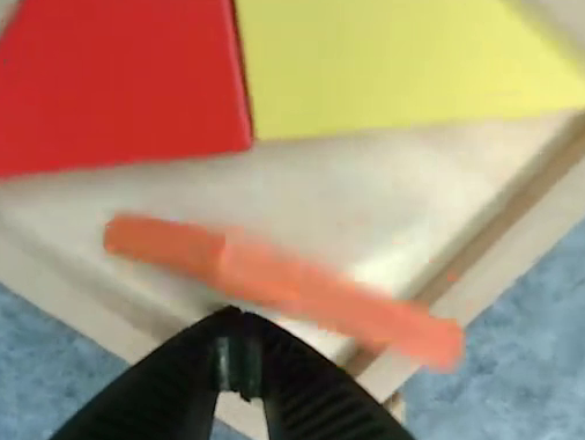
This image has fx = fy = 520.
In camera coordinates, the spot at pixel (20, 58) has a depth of 9 cm.
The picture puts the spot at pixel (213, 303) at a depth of 12 cm.
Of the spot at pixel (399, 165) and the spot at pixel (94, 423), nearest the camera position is the spot at pixel (94, 423).
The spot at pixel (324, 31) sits 9 cm from the camera.
